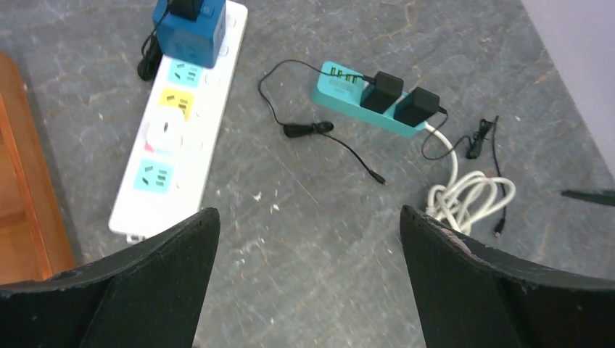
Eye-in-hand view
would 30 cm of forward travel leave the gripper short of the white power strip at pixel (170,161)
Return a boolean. False
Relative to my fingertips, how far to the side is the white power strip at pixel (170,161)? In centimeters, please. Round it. Approximately 15 cm left.
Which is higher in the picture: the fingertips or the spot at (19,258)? In the picture, the fingertips appear higher than the spot at (19,258).
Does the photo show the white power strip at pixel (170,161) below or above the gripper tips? In the photo, the white power strip at pixel (170,161) is above the gripper tips.
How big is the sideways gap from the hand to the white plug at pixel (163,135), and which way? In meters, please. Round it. Just about 0.14 m left.
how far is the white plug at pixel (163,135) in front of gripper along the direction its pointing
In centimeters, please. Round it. Still 14 cm.
